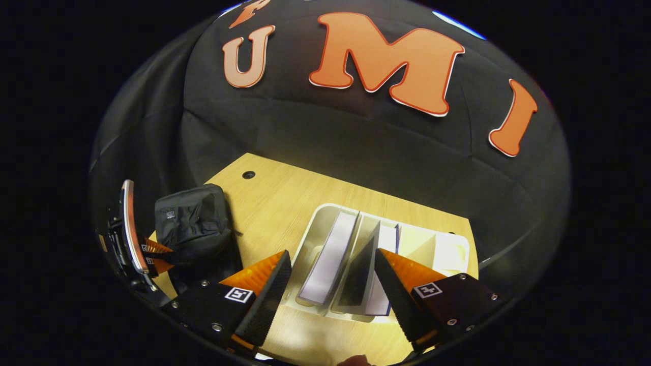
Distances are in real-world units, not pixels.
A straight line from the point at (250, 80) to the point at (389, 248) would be 64.7 cm long.
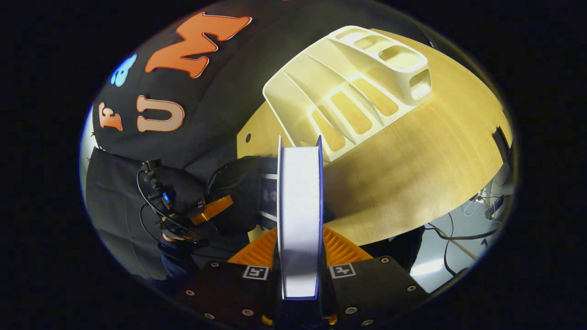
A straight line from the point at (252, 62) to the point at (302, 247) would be 63.9 cm long.
